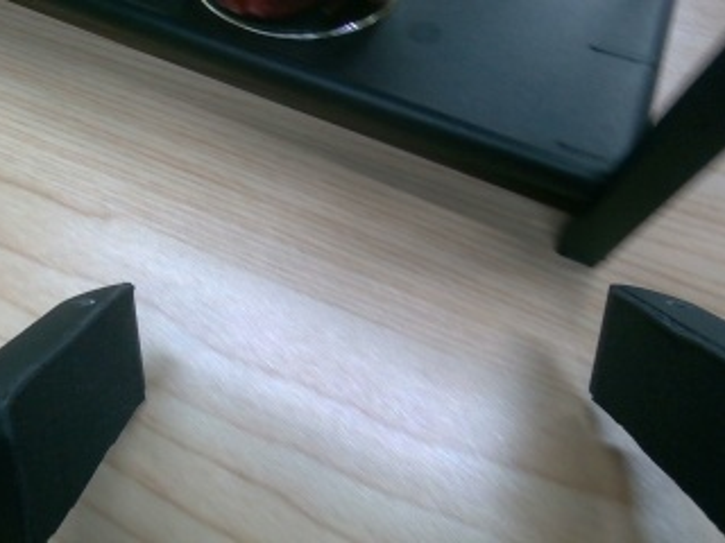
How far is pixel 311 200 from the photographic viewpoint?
0.397 ft

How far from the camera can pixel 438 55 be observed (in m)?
0.13

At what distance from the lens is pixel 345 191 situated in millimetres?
123

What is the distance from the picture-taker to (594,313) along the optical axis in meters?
0.11

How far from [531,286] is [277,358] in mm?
60

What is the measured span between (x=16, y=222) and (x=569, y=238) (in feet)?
0.42

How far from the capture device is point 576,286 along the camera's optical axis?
0.12m

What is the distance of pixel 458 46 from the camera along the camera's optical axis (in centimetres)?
13.5

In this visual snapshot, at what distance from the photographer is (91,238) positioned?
10.9 cm

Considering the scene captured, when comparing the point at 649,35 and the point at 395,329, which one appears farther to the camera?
the point at 649,35

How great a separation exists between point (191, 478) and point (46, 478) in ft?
0.11

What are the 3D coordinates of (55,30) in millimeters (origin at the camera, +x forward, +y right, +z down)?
(141, -93, -73)

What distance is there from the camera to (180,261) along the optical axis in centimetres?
10.9

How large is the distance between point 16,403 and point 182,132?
91 mm

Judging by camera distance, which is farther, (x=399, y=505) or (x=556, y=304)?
(x=556, y=304)

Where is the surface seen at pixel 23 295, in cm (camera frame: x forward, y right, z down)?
(10.1, -7.3, 0.5)

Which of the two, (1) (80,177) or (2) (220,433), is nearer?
(2) (220,433)

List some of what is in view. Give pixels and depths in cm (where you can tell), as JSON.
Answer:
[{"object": "jar", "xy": [293, 7]}, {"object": "rack leg", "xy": [685, 125], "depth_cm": 8.4}]
